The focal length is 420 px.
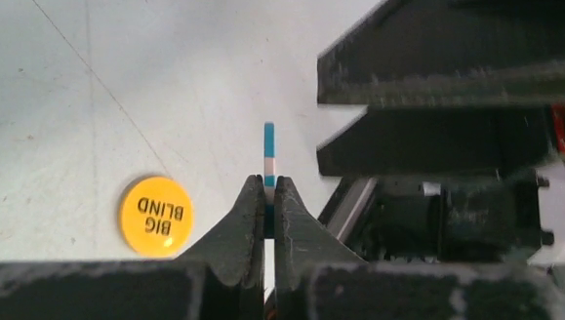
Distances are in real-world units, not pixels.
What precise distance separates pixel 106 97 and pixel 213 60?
0.310 feet

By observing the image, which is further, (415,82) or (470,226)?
(470,226)

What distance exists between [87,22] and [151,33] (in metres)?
0.045

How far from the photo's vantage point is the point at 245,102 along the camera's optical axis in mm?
340

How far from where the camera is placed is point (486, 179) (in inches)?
7.24

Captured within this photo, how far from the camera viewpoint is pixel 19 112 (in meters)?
0.219

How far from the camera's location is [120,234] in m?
0.250

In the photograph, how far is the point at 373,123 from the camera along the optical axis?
19.0cm

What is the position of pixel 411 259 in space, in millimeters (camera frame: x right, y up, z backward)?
(125, -96, -415)

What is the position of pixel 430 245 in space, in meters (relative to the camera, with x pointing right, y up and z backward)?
(0.135, -0.078, -0.390)

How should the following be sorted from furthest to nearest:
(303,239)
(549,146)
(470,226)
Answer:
(470,226)
(549,146)
(303,239)

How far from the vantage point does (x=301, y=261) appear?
0.255 feet

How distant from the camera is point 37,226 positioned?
21.9 centimetres

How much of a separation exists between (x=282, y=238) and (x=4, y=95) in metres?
0.198

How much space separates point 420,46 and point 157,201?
0.209 metres

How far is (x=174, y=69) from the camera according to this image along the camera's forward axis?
29.5cm

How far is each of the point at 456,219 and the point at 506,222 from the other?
3.9 cm

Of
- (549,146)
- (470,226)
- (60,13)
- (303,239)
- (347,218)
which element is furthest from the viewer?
(347,218)

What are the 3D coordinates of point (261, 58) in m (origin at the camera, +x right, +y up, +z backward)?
(-0.019, 0.089, -0.362)

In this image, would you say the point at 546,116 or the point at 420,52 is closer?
the point at 420,52

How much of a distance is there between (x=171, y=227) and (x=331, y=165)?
13.1 cm

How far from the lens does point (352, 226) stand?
1.364 feet

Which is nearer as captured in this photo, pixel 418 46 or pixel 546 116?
pixel 418 46
